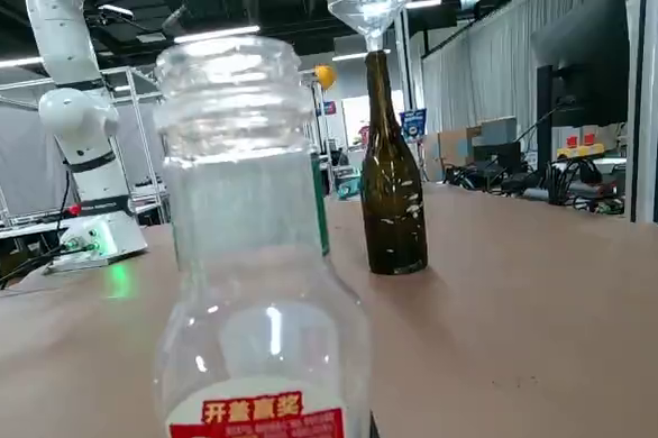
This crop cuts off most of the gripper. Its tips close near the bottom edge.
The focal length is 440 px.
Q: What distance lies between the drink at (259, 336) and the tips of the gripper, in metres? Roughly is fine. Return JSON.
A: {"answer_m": 0.07}
